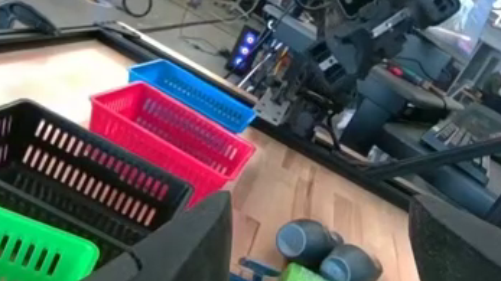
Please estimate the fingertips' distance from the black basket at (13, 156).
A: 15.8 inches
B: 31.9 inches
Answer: A
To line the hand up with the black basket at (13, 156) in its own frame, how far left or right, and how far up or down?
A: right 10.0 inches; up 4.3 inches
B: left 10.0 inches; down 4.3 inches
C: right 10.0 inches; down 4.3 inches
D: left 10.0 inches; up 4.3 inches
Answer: B
